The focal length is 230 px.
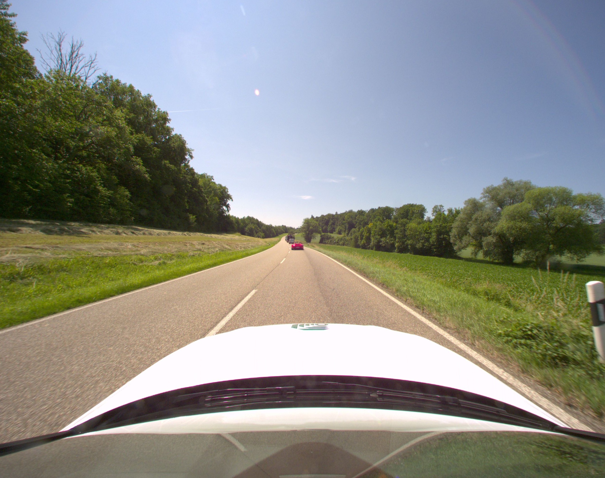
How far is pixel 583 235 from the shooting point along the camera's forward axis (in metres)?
51.2

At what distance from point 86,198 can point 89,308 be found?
921 inches

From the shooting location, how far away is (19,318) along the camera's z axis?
4.54m

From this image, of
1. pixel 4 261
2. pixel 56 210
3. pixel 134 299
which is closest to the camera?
pixel 134 299

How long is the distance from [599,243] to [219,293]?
3580 inches

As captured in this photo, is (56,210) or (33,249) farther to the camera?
(56,210)

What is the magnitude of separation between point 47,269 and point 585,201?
8129 centimetres

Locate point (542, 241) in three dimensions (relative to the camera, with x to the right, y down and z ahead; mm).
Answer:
(55048, 849, 52842)

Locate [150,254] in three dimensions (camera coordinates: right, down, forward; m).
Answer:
(-9.13, 0.95, 13.20)

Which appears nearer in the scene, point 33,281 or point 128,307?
point 128,307

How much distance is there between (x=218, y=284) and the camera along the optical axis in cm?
806

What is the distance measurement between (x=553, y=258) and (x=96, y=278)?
84944 mm

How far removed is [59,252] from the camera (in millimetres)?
8946

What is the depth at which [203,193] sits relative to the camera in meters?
76.1

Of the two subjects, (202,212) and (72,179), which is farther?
(202,212)

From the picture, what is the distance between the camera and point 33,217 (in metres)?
17.6

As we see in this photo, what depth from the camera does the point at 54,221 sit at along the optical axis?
18.6 metres

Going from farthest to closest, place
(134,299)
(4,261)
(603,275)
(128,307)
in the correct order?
(603,275) → (4,261) → (134,299) → (128,307)

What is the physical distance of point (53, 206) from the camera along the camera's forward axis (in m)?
18.5

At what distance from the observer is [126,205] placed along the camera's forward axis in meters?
28.3

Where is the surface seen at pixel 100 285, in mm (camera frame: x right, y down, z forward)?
(-7305, 1679, 8029)

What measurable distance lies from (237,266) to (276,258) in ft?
19.5

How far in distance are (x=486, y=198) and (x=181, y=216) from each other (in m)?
87.5
